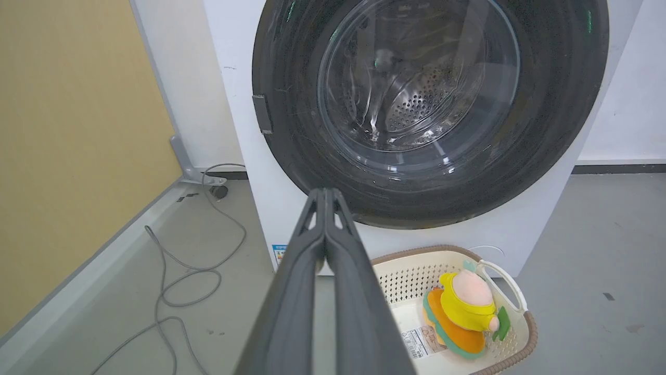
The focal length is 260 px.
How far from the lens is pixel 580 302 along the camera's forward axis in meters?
0.57

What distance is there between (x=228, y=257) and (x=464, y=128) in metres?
0.73

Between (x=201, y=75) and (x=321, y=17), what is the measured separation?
0.75 meters

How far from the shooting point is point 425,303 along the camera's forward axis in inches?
21.97

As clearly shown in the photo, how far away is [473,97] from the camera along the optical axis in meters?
0.43

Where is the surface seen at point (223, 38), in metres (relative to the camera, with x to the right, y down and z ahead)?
(-0.161, -0.213, 0.378)

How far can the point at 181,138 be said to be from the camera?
1.05 meters

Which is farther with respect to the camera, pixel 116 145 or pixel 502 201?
pixel 116 145

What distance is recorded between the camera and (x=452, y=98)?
0.44 metres

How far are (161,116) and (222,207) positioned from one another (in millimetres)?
416

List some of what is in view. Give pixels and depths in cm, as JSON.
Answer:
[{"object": "yellow wall panel", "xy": [67, 130], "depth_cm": 63.9}, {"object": "door", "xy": [292, 150], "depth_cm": 43.7}]

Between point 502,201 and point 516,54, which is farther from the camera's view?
point 502,201

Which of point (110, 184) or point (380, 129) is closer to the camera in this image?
point (380, 129)

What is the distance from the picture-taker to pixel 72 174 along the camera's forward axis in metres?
0.66

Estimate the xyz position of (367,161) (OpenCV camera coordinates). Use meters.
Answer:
(0.069, -0.037, 0.495)

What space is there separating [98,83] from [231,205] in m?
0.56

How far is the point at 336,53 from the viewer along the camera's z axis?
1.310 feet

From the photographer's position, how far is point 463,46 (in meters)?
0.39
